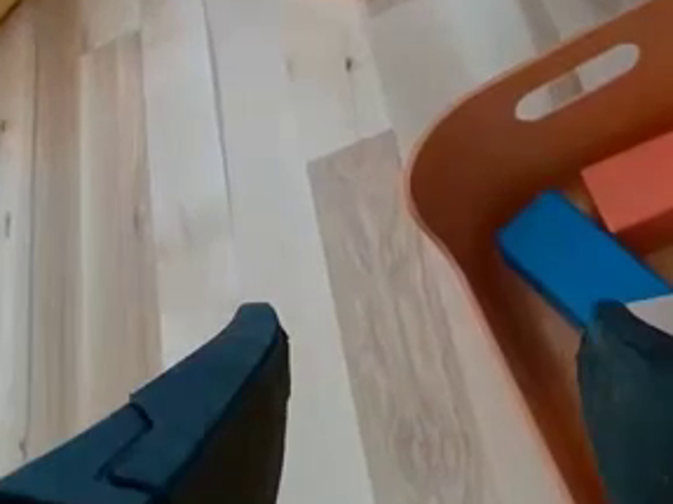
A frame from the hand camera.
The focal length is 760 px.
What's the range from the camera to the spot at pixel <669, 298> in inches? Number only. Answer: 8.7
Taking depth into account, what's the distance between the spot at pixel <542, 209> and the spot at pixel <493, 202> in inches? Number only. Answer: 0.7
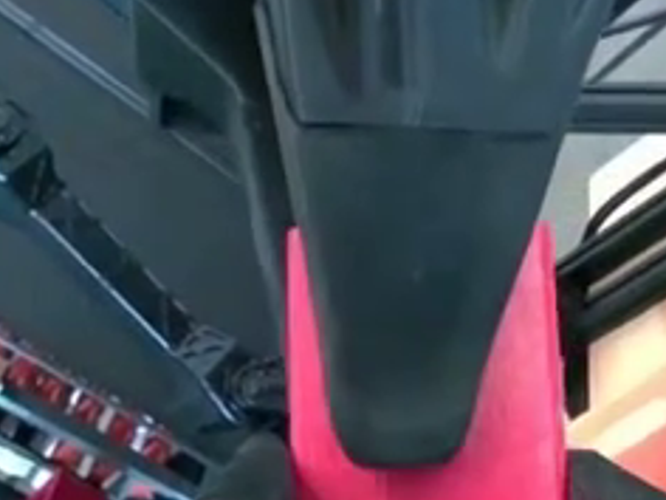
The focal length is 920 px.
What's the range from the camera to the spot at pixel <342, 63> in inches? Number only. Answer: 3.6
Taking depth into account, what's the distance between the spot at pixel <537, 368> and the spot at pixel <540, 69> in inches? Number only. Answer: 1.3
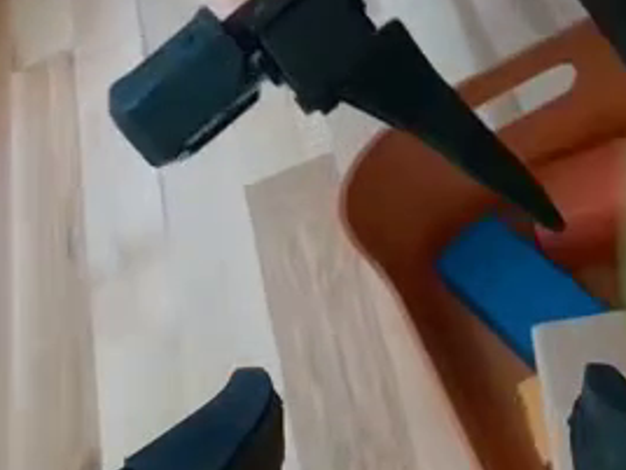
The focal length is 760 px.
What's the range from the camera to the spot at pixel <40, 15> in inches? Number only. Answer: 19.3
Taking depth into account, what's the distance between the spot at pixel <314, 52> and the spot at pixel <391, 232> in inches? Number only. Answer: 4.1
